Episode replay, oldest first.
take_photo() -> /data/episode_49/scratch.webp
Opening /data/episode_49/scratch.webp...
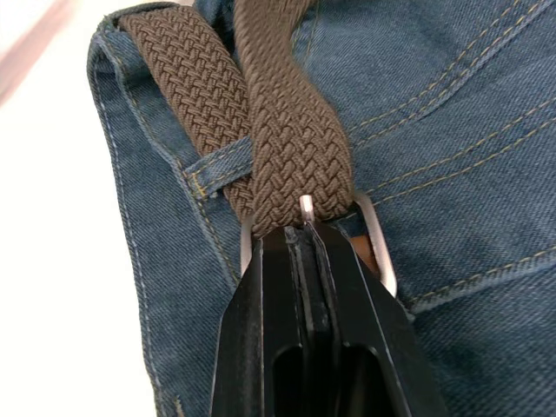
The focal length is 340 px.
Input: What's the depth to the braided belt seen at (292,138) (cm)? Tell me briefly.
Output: That's 9.4 centimetres.
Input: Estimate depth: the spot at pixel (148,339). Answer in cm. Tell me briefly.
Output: The depth is 10.7 centimetres.
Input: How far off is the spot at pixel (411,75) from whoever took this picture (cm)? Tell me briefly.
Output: Somewhere near 12.4 centimetres.
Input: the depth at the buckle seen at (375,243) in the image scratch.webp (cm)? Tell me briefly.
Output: It's about 8.8 centimetres away.
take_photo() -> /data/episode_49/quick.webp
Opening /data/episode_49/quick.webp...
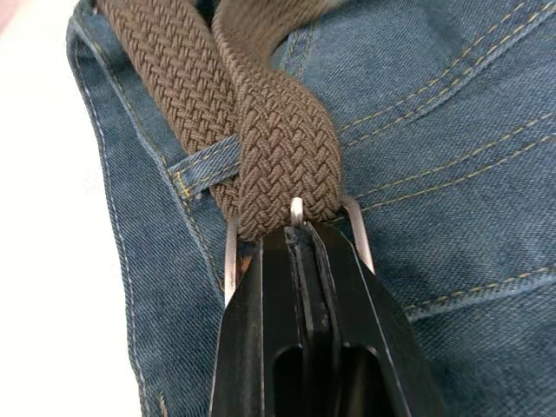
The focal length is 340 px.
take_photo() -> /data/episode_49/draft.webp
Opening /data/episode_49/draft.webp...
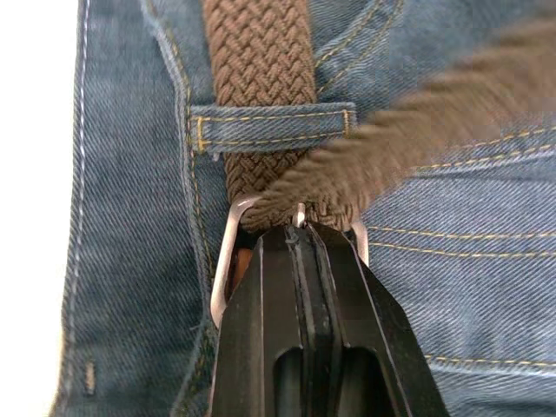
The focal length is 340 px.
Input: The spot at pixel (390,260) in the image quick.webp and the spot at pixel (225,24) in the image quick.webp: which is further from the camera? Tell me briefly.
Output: The spot at pixel (225,24) in the image quick.webp is farther.
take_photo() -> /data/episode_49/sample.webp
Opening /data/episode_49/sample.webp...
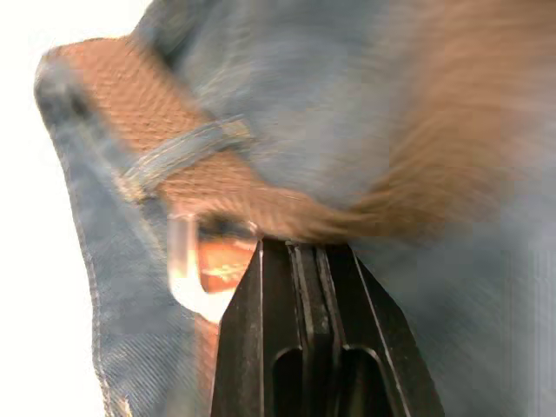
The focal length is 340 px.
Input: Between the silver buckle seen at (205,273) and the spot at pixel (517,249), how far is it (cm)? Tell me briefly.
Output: Straight line: 8.8 centimetres.
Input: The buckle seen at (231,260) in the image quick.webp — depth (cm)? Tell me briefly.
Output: I'd say 9.4 centimetres.
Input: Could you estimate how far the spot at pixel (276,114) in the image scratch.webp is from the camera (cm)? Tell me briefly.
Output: Depth: 9.7 centimetres.
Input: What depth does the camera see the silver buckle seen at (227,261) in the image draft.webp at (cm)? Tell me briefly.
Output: The silver buckle seen at (227,261) in the image draft.webp sits about 8.8 centimetres away.
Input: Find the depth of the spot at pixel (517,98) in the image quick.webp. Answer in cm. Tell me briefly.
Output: 9.9 centimetres or so.
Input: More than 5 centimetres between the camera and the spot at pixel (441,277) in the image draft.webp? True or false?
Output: True.
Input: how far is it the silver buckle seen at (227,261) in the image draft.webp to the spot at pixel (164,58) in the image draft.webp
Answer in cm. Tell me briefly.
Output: They're about 6.7 centimetres apart.
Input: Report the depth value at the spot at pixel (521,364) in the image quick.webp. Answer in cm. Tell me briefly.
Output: About 7.6 centimetres from the camera.
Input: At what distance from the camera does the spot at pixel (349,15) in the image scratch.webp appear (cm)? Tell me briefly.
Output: The spot at pixel (349,15) in the image scratch.webp sits about 14.3 centimetres away.
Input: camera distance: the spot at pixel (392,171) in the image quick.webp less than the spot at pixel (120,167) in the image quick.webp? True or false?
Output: True.
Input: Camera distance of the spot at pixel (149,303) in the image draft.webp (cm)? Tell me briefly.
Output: It's about 9.8 centimetres away.
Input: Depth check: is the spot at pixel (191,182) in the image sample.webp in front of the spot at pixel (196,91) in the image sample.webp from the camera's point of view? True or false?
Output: True.
